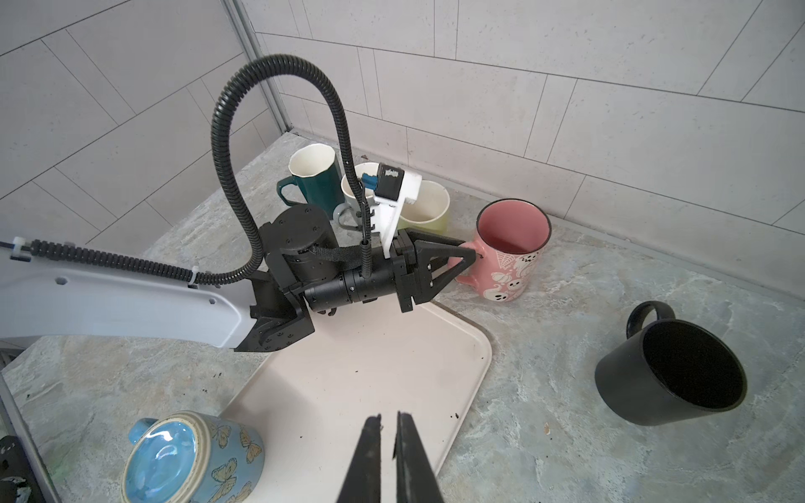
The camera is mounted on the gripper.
If a robot wrongly reported which side of the ribbed black conduit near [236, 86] the pink mug near [512, 226] is on, what did it report, right or left? -> left
With focus locked on the ribbed black conduit, does the black mug near [672, 376] sit in front of the focus or behind the focus? -> behind the focus
In the picture, if the pink mug near [512, 226] slid a little to the left, would the sideways gap between the pink mug near [512, 226] and the black mug near [672, 376] widen? -> yes
Suppose someone rolled the black mug near [672, 376] directly at the ribbed black conduit. Would it head toward the left or right of the photo? -> left
Reading the picture upward from its lower edge, which comes last, the pink mug near [512, 226] or the black mug near [672, 376]? -> the pink mug
If a depth image from this camera shows near things brighter, would the ribbed black conduit appear darker than the black mug near [672, 376]? -> no
